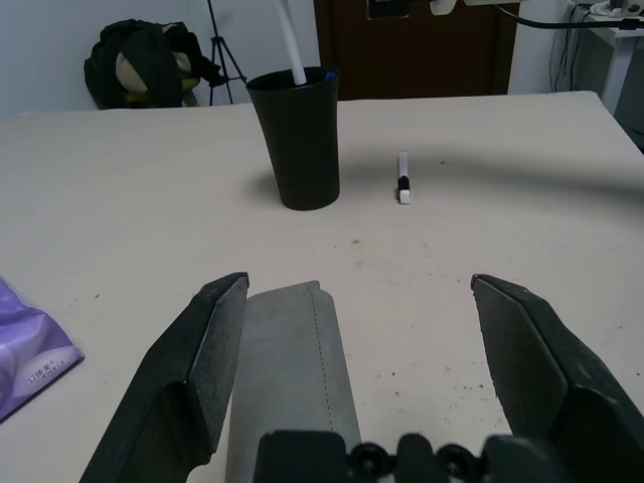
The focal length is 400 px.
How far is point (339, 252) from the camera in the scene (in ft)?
1.037

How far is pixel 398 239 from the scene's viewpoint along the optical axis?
0.318 m

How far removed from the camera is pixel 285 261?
0.315 metres

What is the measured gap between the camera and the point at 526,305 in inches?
3.58

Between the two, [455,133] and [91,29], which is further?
[91,29]

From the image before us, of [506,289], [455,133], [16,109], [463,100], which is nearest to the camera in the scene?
[506,289]

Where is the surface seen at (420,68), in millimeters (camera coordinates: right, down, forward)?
(476, -862, 1926)

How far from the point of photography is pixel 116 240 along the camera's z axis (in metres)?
0.375

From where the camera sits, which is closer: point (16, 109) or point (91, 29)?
point (16, 109)

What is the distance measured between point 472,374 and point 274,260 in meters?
0.172

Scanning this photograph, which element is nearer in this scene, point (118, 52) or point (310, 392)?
point (310, 392)

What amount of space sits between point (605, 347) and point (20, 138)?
3.157 ft

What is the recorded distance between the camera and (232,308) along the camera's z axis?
0.105 meters

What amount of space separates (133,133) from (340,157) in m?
0.419

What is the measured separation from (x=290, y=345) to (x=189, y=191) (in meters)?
0.301

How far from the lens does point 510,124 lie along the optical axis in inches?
19.11

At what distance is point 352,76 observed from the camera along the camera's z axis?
6.646ft

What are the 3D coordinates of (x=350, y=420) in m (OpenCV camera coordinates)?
(0.012, 0.080, 0.177)

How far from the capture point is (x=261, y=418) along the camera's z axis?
0.569ft

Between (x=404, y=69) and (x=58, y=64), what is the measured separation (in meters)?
1.489

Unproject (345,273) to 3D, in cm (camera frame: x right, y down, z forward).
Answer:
(1.6, 2.3, 29.3)

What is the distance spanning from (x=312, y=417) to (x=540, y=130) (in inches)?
17.42

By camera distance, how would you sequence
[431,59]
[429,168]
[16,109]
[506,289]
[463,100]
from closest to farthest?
[506,289], [429,168], [463,100], [16,109], [431,59]
